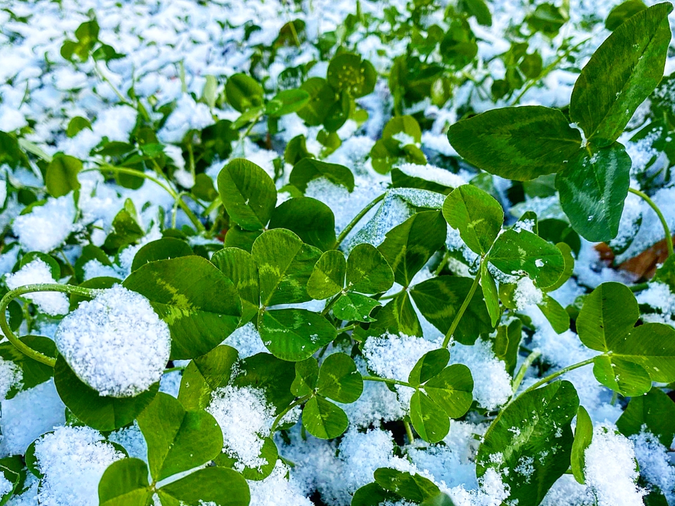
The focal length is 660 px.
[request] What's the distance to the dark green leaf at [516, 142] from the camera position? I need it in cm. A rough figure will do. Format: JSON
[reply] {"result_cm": 12}
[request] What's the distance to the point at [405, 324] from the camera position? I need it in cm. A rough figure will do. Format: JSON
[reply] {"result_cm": 13}
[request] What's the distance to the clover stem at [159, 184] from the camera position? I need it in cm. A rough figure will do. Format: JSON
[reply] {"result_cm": 18}
